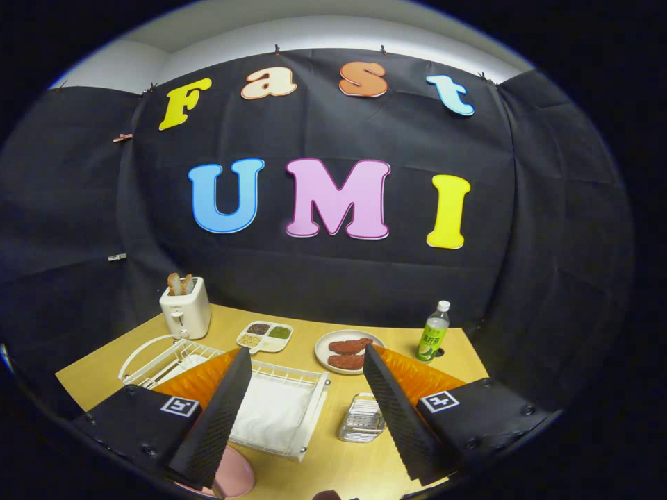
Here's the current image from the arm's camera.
For this image, is the spot at pixel (x=219, y=285) less than 120 cm away from the camera? yes
How far is the white dish rack at (x=283, y=410) from me, looking through this camera? A rough figure will do. 35 cm
Looking from the camera, how much further away is the spot at pixel (x=271, y=187) than the green bottle at (x=433, y=335)? A rough figure will do. 24 cm
Give the depth of the spot at pixel (x=344, y=403) relative to the camera. A rough figure will do. 40 cm
Report the depth value at the spot at pixel (x=257, y=335). A rough figure will do. 64 cm
